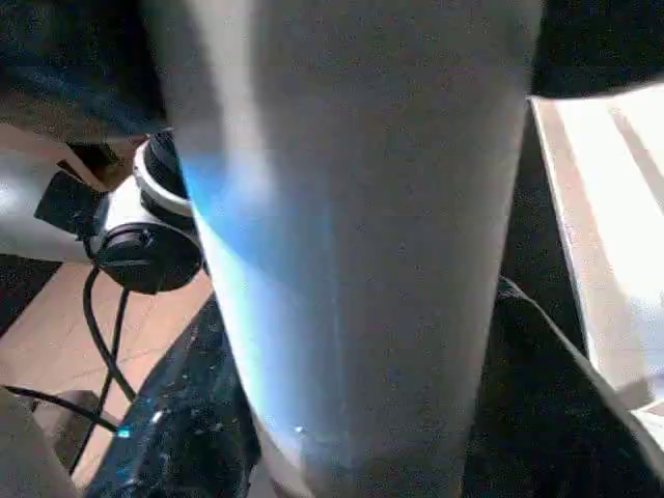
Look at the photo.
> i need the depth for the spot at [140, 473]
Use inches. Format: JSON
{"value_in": 2.2}
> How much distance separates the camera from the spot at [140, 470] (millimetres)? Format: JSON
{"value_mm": 56}
